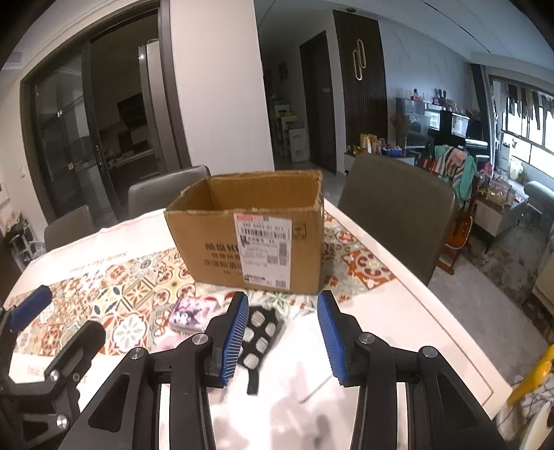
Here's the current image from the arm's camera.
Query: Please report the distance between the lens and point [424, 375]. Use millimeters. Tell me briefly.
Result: 49 millimeters.
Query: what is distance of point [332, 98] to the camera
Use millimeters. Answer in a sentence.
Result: It's roughly 2454 millimeters from the lens.
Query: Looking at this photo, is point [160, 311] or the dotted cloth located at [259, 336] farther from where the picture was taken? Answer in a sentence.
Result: Point [160, 311] is farther.
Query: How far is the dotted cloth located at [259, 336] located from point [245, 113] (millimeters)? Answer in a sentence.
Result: I get 1466 millimeters.
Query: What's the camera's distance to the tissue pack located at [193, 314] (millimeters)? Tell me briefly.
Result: About 282 millimeters from the camera.
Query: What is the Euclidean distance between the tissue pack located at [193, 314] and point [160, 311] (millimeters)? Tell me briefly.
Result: ~96 millimeters
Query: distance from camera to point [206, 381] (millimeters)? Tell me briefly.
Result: 60 millimeters or so.
